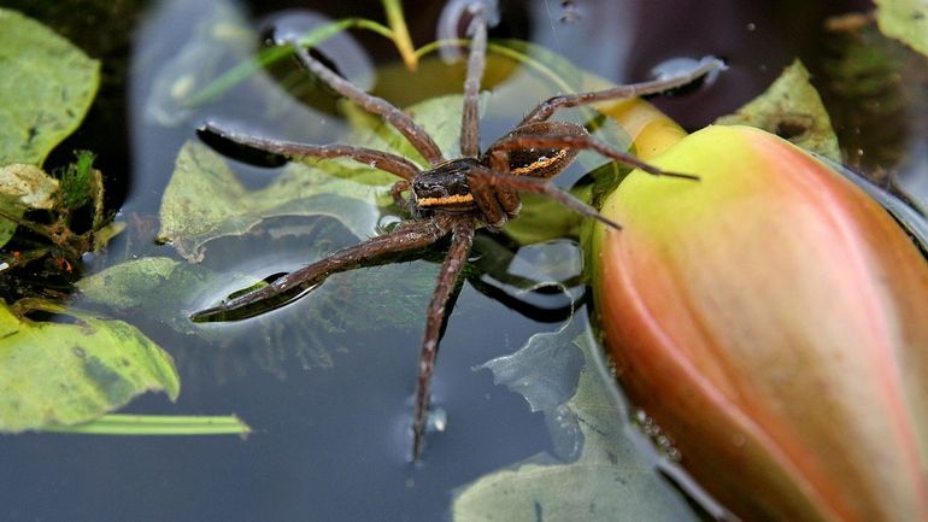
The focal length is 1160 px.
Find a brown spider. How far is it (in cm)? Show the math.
Pixel: (445, 189)
Opposite edges: (192, 316), (712, 59)
Size in pixels = sqrt((712 - 192)**2 + (316 - 59)**2) = 580 px
Actual size ~ 5.5 cm
Depth = focal length * actual size / size in pixels = 1160 * 5.5 / 580 = 11.0 cm
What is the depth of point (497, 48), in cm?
12.2
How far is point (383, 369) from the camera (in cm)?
10.3
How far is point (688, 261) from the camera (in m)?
0.09
